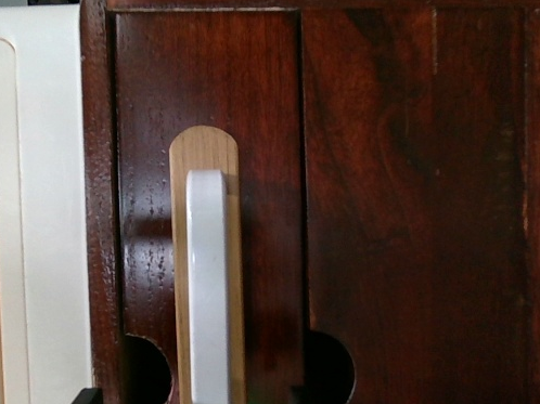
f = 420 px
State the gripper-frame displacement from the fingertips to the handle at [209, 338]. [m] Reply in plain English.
From the current fingertip position, the handle at [209, 338] is reached by moving 0.008 m to the right, 0.021 m up and 0.008 m back.

